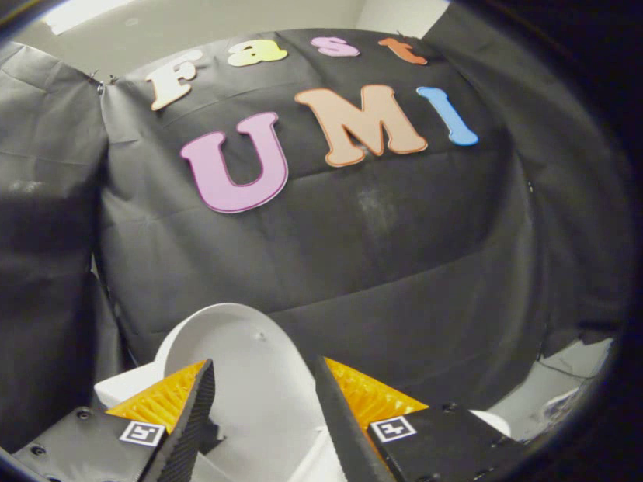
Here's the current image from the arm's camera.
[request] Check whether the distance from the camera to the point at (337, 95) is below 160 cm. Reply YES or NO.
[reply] YES
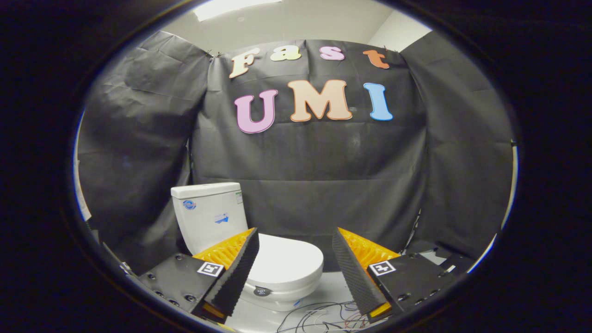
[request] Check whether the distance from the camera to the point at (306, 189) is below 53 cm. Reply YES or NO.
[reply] NO
